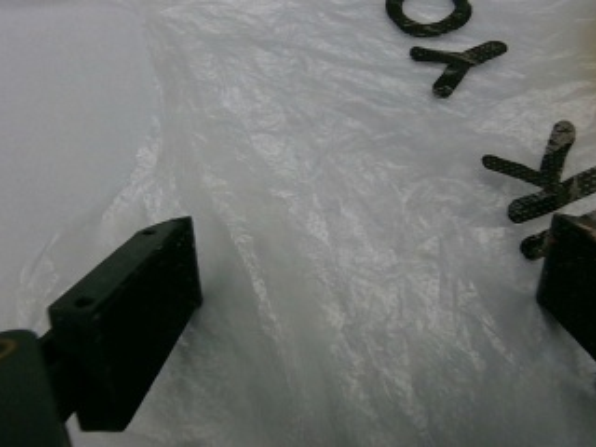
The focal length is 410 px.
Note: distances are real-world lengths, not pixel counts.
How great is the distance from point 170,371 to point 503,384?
3.01 inches

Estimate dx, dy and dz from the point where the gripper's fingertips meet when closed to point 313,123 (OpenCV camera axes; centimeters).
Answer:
(-1.3, -3.5, 0.7)

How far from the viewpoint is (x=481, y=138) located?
4.38 inches

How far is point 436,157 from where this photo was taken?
110 millimetres

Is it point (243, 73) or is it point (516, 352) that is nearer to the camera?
point (516, 352)

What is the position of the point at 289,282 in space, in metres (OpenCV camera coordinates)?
(-0.002, 0.014, 0.100)

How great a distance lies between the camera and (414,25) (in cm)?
12.7

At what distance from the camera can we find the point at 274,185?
110mm

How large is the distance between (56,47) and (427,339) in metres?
0.146

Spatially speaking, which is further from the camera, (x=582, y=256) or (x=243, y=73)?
(x=243, y=73)

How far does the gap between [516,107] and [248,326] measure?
0.321 feet

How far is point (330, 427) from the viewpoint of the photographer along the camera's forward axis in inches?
3.47

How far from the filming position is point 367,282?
99mm

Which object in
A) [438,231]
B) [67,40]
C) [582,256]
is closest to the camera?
[582,256]

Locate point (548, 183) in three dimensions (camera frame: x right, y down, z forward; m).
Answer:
(0.068, -0.011, 0.104)

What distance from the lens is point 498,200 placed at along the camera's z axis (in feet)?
0.341

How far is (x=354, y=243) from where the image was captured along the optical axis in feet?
0.336

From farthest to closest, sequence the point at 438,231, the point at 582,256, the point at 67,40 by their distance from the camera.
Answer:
the point at 67,40 → the point at 438,231 → the point at 582,256

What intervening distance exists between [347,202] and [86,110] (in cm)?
8.4

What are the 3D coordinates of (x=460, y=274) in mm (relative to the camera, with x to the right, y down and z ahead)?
(40, 13, 97)

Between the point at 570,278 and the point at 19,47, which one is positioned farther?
the point at 19,47

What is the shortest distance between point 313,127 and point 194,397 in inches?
3.02

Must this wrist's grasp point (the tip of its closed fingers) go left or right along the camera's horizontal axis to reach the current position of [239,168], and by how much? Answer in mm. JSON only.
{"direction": "left", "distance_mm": 34}

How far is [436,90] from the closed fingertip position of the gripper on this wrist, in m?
0.052

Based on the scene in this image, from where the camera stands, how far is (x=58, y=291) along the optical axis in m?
0.103

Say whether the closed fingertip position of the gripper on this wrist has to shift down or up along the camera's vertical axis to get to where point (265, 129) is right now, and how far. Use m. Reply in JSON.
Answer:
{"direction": "up", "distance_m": 0.034}

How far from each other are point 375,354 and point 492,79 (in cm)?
8.9
